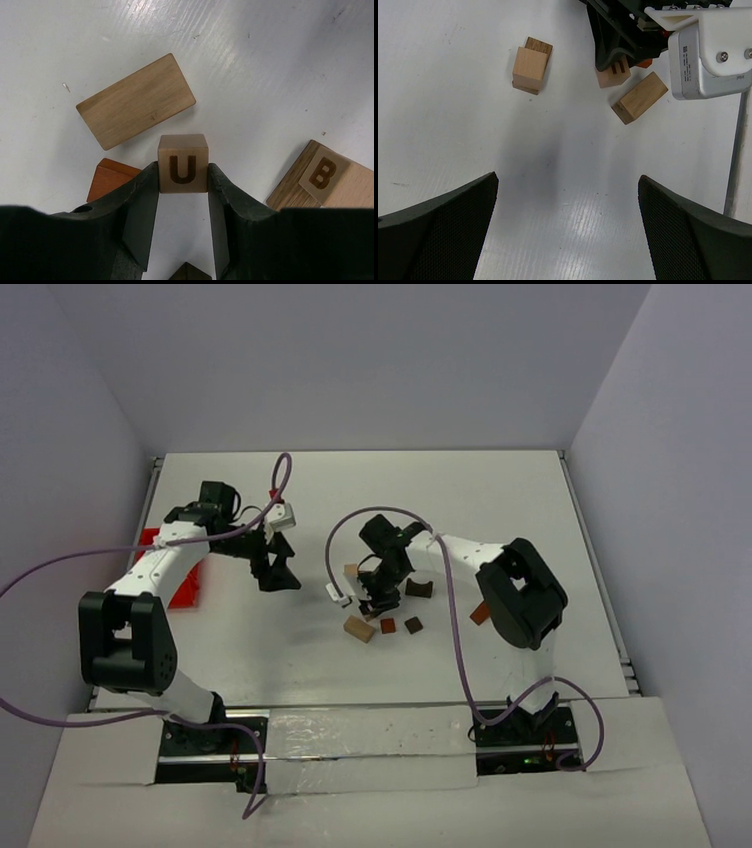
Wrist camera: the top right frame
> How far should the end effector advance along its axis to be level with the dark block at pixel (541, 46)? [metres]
0.187 metres
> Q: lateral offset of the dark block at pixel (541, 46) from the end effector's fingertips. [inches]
1.4 inches to the left
